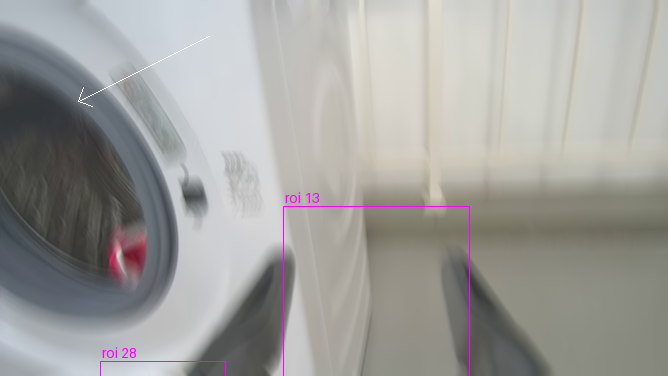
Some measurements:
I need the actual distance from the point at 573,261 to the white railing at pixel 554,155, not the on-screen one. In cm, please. 36.9
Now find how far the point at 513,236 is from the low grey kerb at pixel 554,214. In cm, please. 14.3
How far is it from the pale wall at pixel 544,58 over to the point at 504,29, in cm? 15.7
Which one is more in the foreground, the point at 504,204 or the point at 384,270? point at 384,270
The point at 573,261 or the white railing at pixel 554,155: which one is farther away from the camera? white railing at pixel 554,155
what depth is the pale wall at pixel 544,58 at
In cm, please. 118.2
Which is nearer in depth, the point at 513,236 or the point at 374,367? point at 374,367
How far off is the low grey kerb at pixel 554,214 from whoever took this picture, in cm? 113.4
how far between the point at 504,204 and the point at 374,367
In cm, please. 80.2
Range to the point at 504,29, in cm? 119.0
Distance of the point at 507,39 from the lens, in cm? 114.0
